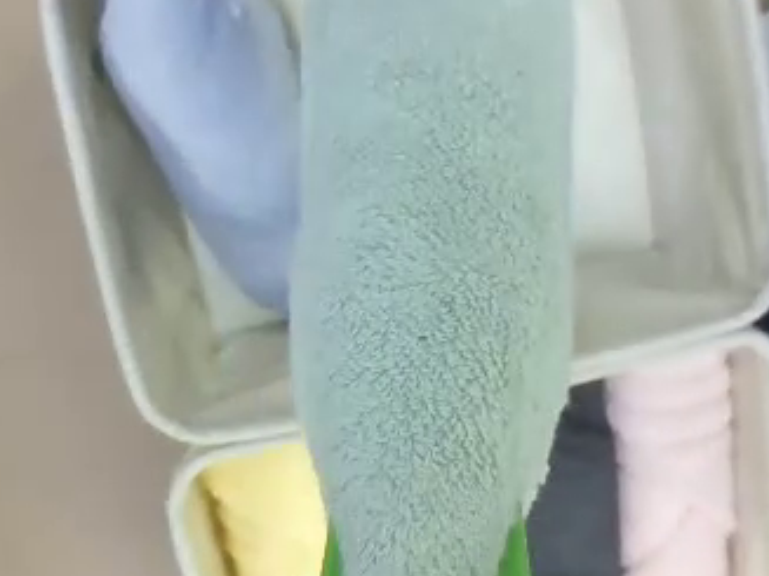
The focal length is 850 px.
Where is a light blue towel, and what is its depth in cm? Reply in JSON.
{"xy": [431, 276], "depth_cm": 12.3}
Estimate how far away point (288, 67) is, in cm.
35.4
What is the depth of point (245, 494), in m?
0.394
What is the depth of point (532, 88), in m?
0.134
